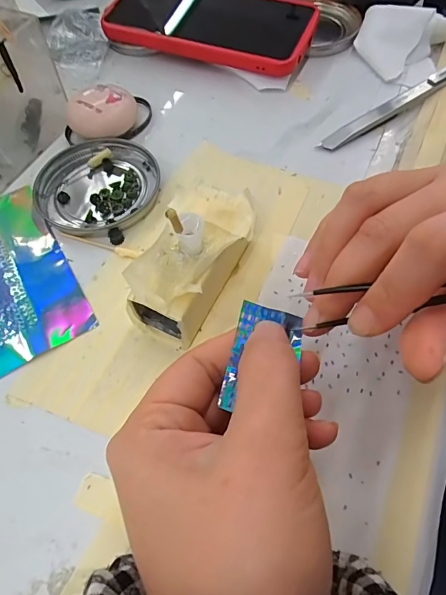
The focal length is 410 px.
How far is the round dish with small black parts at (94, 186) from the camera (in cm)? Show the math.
Edge pixels: (32, 188), (160, 188)
Physical span ~ 8.3 cm
Span in pixels = 160 - 32 = 128 px
Depth = focal length * physical span / span in pixels = 410 * 8.3 / 128 = 26.6 cm
